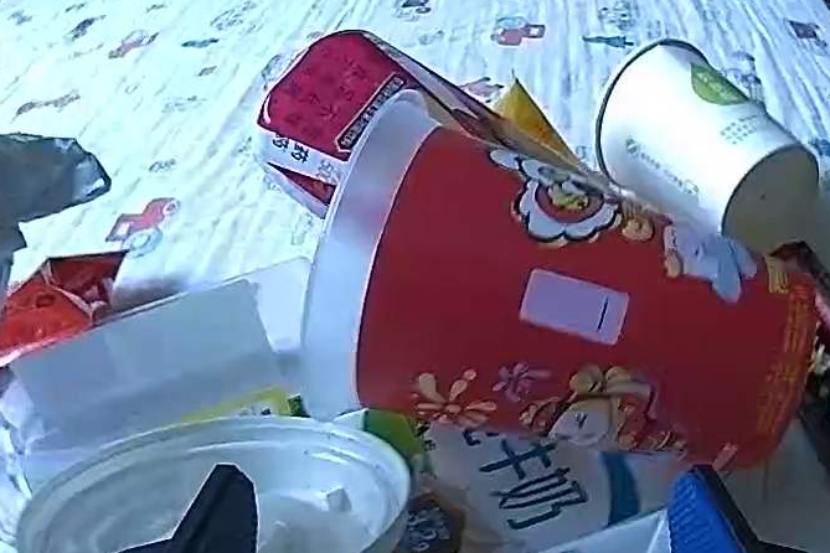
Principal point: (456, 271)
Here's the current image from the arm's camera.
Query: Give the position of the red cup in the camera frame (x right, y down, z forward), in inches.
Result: 1.0, 0.2, 6.3
